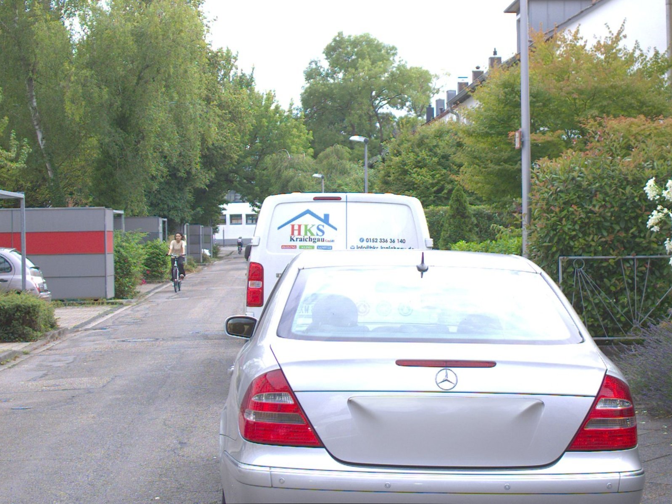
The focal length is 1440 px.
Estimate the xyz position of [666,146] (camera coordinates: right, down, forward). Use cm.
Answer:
(356, -113, 1554)

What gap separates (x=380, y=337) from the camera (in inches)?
220

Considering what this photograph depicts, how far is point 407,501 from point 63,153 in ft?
152

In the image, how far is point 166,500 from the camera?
8315mm

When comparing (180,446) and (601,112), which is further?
(601,112)

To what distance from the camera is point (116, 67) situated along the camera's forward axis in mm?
47836

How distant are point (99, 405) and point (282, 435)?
7906 mm

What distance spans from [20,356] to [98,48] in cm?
3064

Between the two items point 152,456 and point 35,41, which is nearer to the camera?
point 152,456

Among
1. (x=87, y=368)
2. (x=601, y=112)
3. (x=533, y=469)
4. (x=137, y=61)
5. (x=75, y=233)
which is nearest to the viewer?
(x=533, y=469)

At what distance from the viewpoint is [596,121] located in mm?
18094

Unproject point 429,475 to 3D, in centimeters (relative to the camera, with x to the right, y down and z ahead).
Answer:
(35, 84, 544)

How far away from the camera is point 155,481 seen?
9006mm

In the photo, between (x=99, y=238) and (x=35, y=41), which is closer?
(x=99, y=238)

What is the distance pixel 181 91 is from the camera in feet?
164

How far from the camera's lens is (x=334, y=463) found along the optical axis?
5.41 metres

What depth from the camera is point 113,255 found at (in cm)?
3494

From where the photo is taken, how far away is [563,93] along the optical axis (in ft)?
60.7

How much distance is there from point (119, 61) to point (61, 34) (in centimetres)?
207

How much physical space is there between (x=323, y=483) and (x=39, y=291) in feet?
61.4

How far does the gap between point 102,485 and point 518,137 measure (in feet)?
37.4

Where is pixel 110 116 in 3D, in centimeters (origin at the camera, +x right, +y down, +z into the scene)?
(-770, -459, 4910)

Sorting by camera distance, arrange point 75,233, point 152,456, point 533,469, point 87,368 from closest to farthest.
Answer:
point 533,469, point 152,456, point 87,368, point 75,233
